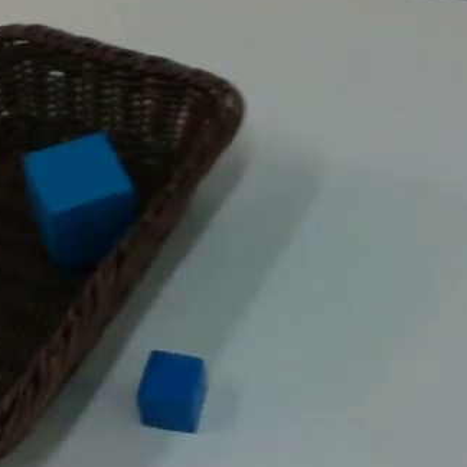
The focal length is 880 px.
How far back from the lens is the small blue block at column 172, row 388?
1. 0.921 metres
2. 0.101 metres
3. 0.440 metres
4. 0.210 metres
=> 3
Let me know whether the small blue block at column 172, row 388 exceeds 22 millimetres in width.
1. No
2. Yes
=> 2
